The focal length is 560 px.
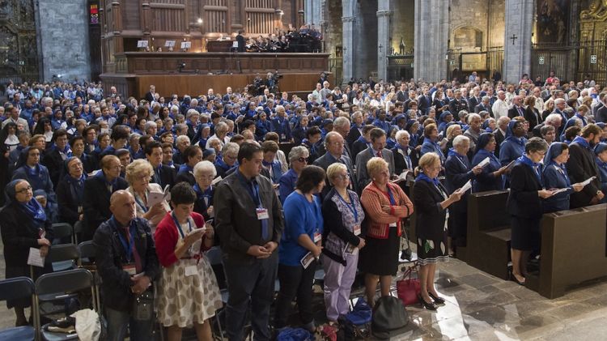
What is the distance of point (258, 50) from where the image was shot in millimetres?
23703

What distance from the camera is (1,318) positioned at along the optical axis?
239 inches

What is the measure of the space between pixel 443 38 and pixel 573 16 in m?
6.64

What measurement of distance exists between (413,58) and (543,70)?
6.38m

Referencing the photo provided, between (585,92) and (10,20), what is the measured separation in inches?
1206

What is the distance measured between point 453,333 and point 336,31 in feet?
112

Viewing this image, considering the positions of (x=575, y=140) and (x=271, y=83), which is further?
(x=271, y=83)

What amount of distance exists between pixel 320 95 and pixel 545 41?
13.8 metres

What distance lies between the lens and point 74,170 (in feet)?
21.5

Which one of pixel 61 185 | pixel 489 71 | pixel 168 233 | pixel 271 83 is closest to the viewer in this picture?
pixel 168 233

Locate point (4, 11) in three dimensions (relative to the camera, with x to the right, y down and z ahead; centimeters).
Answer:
(-1720, -912, 3216)

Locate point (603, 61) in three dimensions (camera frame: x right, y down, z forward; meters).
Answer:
(13.57, -4.91, 25.30)

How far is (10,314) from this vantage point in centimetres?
618

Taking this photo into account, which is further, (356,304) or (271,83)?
(271,83)

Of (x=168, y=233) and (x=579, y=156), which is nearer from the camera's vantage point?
(x=168, y=233)

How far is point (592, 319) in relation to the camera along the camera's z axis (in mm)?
5824

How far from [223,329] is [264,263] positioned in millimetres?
1097

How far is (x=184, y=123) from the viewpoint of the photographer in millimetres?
10547

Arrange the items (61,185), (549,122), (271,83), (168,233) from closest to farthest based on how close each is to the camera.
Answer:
(168,233) → (61,185) → (549,122) → (271,83)

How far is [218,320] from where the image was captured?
5055 millimetres

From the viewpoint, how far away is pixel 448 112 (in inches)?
444

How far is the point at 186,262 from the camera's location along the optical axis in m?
4.52

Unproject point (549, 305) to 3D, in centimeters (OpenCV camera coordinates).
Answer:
(273, 150, 621)
